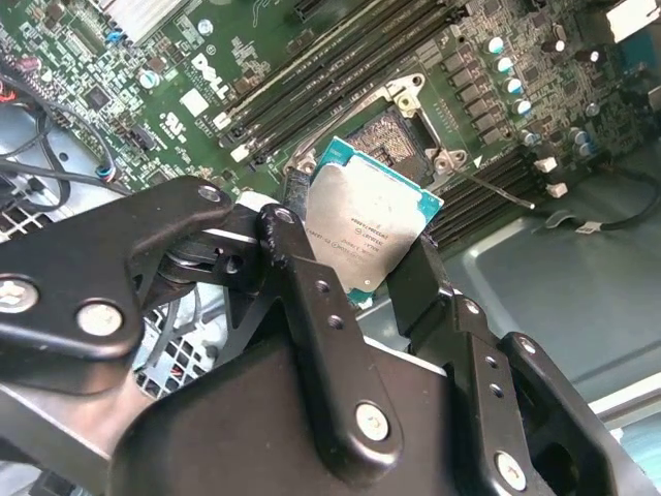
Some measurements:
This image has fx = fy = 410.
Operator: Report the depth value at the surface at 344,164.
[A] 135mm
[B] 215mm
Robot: [A] 135mm
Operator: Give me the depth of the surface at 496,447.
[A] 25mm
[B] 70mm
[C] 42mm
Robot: [B] 70mm
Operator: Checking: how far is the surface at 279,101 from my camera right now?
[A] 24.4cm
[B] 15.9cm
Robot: [A] 24.4cm
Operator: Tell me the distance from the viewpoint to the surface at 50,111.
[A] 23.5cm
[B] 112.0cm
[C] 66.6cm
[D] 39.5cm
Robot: [A] 23.5cm
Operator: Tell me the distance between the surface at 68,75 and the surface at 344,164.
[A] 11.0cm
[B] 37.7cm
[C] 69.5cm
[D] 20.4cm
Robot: [D] 20.4cm
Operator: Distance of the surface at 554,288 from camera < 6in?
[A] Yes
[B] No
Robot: [B] No
